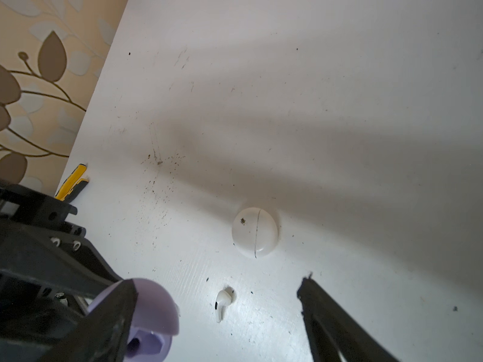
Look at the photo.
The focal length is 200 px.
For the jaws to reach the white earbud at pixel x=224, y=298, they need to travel 1.0 cm right, 12.5 cm down and 8.0 cm forward.
